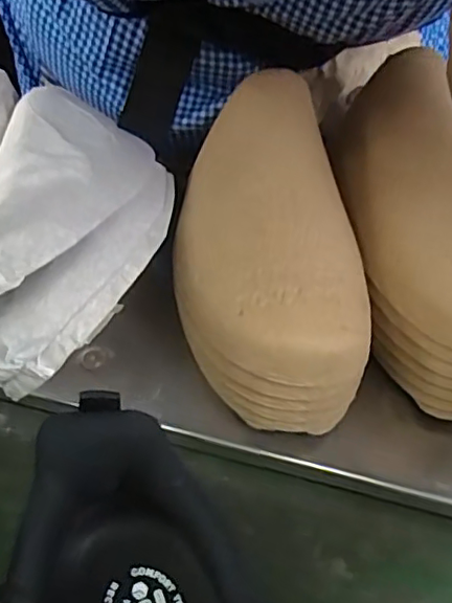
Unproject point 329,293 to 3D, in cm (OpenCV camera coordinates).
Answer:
(5.1, -0.4, 30.3)

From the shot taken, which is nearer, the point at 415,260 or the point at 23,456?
the point at 415,260

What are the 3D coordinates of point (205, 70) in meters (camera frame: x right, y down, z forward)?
(-0.013, -0.144, 0.379)

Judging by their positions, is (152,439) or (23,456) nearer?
(152,439)

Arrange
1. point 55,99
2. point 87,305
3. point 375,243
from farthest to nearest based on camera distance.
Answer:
point 55,99
point 375,243
point 87,305

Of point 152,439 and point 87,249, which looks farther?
point 87,249

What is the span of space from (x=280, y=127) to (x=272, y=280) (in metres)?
0.09

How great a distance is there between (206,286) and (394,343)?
0.11 metres

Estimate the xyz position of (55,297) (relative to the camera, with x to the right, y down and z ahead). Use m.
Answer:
(-0.084, -0.002, 0.298)

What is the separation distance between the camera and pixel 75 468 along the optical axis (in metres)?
0.22

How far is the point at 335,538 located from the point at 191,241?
0.590 ft

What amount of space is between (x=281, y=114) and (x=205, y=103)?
77mm

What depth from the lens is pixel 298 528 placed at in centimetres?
33.0

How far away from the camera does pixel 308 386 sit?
295 millimetres

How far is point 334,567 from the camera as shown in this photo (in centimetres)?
31.5

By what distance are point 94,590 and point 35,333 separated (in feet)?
0.40

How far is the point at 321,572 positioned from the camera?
0.31 meters

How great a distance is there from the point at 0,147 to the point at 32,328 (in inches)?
5.65

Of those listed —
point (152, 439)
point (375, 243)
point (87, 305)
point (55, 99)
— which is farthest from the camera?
point (55, 99)

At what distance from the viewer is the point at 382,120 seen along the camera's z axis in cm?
34.9

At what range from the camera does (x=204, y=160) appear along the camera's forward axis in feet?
1.21

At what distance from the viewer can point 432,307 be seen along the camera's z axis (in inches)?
12.03

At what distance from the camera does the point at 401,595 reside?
12.06 inches
